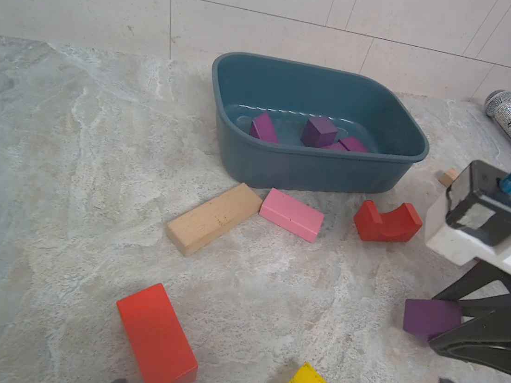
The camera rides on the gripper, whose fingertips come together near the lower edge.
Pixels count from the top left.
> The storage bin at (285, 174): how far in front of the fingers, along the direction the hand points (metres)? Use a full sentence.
Projected onto the approach axis, the distance from the fingertips to the storage bin at (285, 174) comes to 0.248 metres.
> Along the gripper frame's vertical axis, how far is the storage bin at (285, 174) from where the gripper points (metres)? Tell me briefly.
You'd move 0.036 metres down.
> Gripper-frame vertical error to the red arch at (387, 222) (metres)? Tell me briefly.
Move the gripper 0.079 metres down.
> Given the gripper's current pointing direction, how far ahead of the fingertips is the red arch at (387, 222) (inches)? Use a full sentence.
The along-axis distance from the fingertips to the red arch at (387, 222) works out to 8.9 inches.
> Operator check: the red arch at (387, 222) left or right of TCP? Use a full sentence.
Relative to the gripper, the red arch at (387, 222) is on the right.
